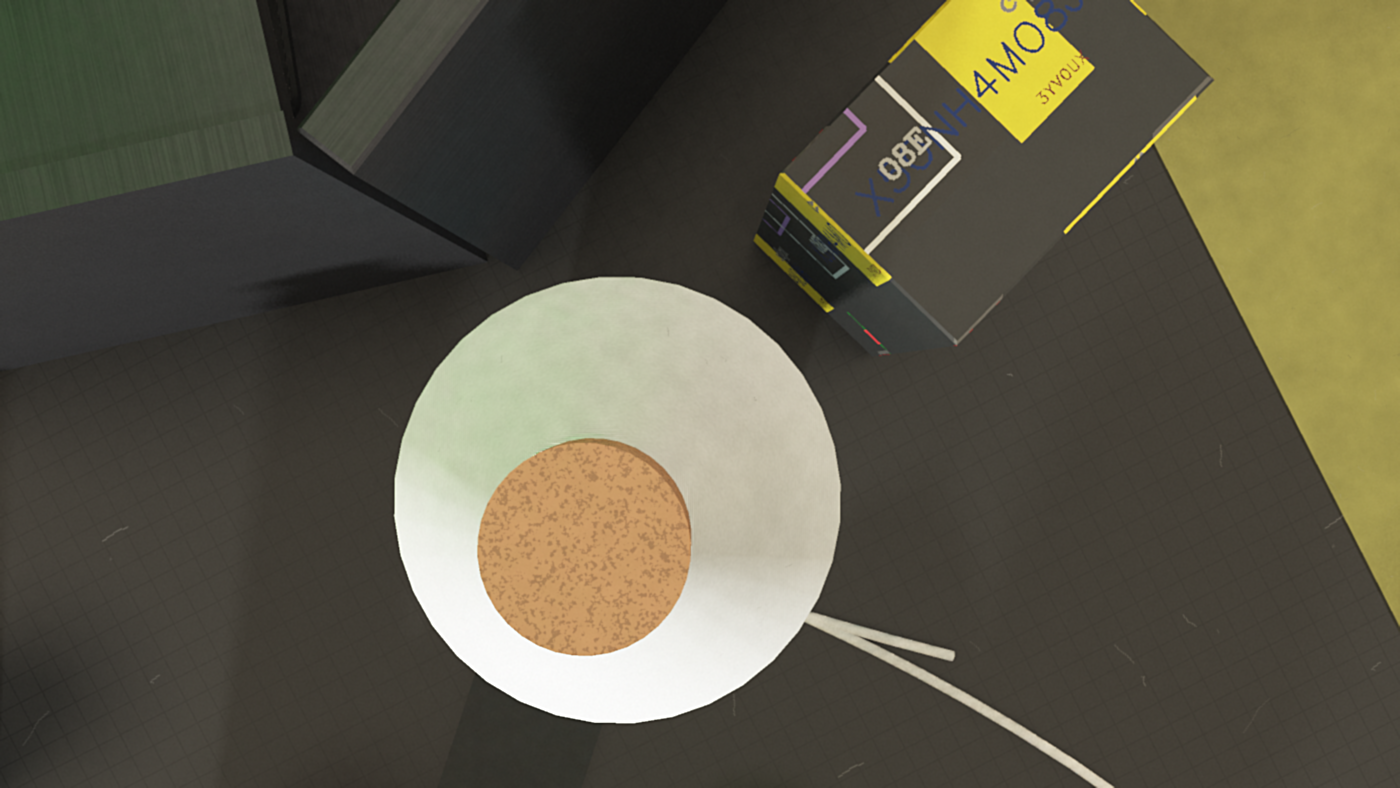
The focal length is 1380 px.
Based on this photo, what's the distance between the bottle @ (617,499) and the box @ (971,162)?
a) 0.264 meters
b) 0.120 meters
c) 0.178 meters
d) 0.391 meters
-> c)
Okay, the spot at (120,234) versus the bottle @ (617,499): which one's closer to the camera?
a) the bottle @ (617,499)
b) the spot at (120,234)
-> a)
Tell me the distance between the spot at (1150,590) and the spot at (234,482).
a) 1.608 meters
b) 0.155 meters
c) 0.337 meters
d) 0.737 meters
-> c)
